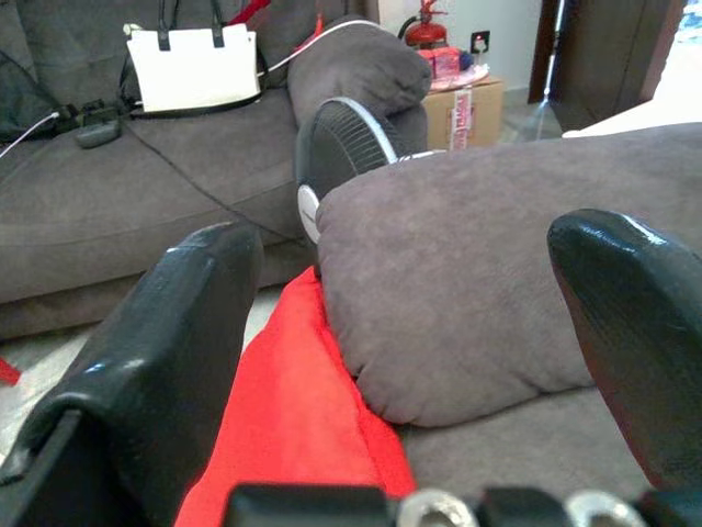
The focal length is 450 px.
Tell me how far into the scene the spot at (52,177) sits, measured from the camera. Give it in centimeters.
92.3 centimeters.
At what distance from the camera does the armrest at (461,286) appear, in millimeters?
375 millimeters.
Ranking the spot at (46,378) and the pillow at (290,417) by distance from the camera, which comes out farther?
The spot at (46,378).
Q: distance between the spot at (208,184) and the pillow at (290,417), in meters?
0.641 meters.
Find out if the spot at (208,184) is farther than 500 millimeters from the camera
Yes.
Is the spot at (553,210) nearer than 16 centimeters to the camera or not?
No.
